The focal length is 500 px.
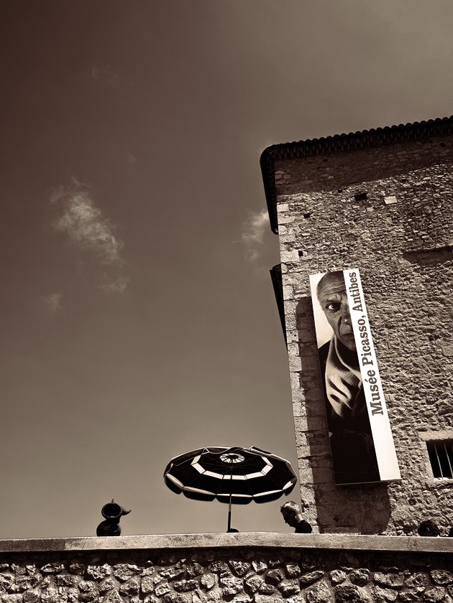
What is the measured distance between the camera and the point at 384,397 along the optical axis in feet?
29.5

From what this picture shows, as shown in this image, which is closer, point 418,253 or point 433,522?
point 433,522

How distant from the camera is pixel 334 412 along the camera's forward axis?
895cm

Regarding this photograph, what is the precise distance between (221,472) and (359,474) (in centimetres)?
253

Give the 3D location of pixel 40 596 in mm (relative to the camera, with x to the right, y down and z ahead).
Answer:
(-1645, 2615, 4391)

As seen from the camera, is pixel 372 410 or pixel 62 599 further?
pixel 372 410

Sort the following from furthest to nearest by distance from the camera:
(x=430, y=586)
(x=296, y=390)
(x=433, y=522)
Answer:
(x=296, y=390) > (x=433, y=522) > (x=430, y=586)

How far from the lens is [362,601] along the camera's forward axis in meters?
4.08

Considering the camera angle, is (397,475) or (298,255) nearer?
(397,475)

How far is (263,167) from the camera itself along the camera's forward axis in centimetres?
1336

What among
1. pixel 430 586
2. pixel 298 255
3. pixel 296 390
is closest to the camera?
pixel 430 586

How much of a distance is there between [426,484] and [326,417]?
2.00 m

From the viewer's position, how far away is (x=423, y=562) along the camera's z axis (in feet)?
13.8

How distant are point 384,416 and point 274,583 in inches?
199

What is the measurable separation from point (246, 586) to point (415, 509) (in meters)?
4.67

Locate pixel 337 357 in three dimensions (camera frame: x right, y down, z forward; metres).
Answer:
(2.14, 1.09, 9.57)

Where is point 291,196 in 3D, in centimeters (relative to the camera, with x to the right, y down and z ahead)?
(161, -258, 1245)

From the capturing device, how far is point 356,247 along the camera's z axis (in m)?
11.2

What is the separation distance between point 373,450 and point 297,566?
4445mm

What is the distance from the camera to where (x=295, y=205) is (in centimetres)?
1225

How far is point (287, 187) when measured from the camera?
12.7 m

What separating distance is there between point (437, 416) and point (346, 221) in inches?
196

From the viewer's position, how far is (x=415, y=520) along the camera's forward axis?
775 cm
